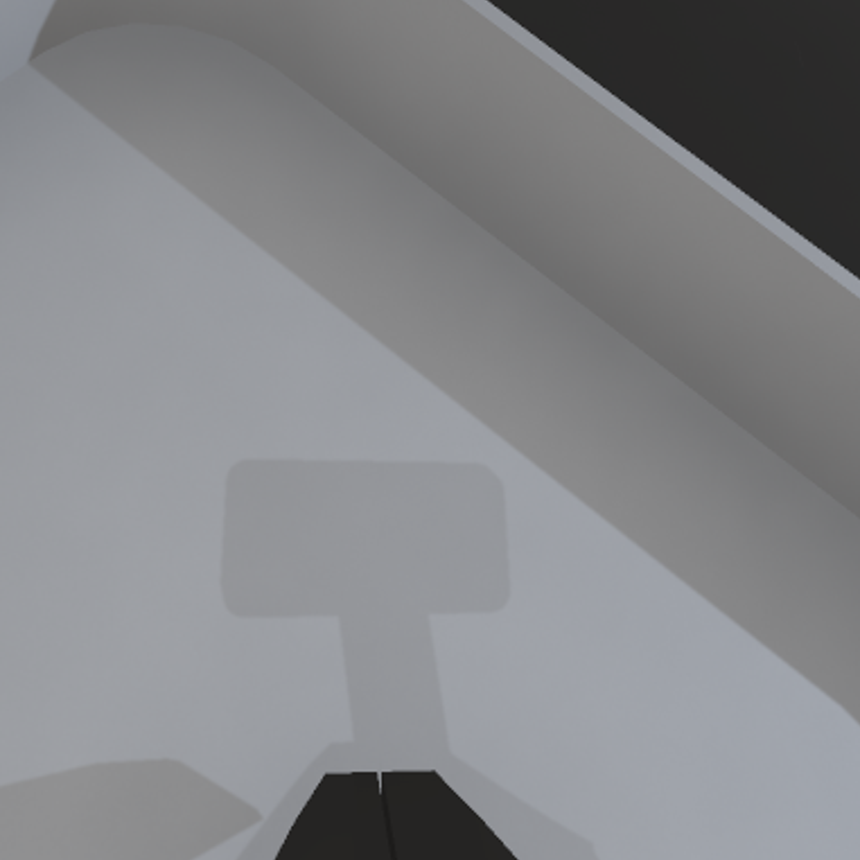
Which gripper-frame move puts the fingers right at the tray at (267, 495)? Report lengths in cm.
1.8 centimeters left / 3.4 centimeters up / 3.9 centimeters forward

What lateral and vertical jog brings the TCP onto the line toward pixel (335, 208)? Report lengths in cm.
0.4 centimeters left / 8.5 centimeters up

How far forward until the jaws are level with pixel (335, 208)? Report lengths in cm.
Roughly 8.0 centimeters

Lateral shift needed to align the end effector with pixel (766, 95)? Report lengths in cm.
11.9 centimeters right

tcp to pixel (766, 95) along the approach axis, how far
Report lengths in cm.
Roughly 13.1 centimeters

